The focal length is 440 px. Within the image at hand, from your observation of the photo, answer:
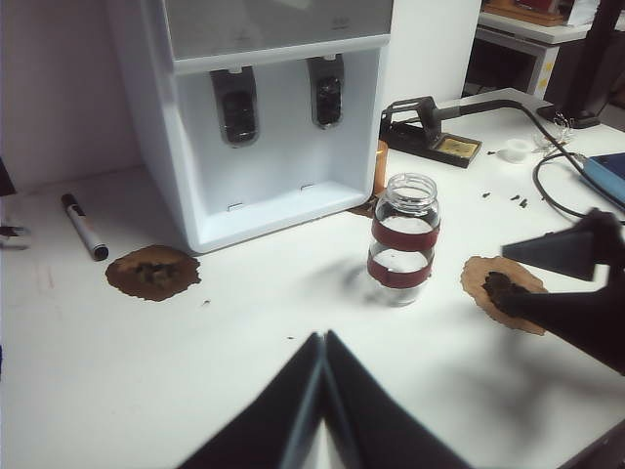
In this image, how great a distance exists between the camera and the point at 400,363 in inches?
16.11

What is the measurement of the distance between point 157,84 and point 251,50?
92 mm

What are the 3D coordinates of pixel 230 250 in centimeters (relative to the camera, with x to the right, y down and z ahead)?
(-10.9, 1.7, 53.6)

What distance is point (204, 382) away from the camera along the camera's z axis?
39.6 cm

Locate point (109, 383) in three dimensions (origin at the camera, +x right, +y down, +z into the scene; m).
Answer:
(-0.188, 0.131, 0.395)

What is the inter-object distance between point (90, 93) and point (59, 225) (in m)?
0.19

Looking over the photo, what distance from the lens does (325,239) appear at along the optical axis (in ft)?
1.81

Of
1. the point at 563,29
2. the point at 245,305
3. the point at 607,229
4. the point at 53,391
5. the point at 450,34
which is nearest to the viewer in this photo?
the point at 607,229

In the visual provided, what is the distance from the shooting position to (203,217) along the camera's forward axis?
1.769 ft

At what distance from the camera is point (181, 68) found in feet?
1.27

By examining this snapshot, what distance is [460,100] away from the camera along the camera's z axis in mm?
919

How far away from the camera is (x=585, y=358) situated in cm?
41.4

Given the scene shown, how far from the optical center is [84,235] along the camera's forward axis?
547 millimetres

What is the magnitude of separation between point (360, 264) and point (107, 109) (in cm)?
43.3

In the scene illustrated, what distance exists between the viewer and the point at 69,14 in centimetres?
56.3

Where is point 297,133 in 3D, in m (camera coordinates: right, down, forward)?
(-0.029, -0.127, 0.546)

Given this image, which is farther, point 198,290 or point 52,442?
point 198,290

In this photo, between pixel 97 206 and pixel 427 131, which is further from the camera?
pixel 427 131

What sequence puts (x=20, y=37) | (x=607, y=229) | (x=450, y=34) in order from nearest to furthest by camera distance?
(x=607, y=229), (x=20, y=37), (x=450, y=34)

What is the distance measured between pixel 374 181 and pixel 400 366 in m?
0.30

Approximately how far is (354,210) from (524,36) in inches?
45.26

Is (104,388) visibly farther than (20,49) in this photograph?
No

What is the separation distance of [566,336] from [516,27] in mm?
1372
